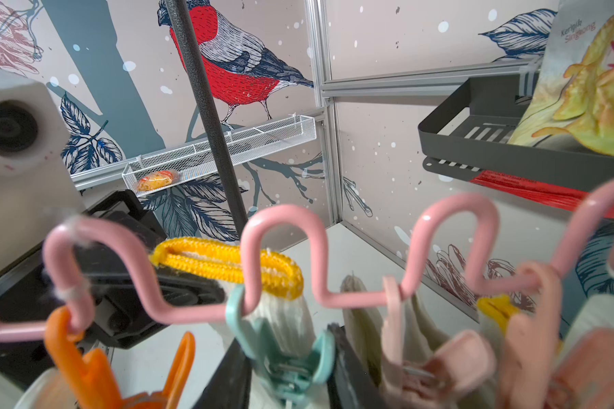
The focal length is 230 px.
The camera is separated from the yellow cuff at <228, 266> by 3.9 inches.
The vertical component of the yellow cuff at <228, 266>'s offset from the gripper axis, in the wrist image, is 0.8 inches up.
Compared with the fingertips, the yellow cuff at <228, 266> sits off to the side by 1.0 inches to the left.
